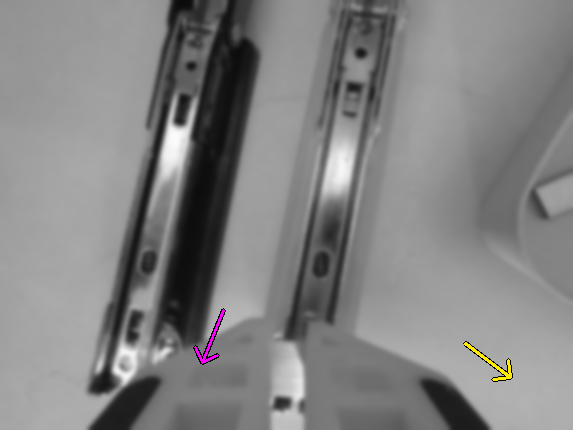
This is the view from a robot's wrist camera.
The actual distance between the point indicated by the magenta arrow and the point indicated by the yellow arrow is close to 12 cm.
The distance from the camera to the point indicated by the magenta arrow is 7 cm.
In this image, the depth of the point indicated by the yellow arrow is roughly 13 cm.
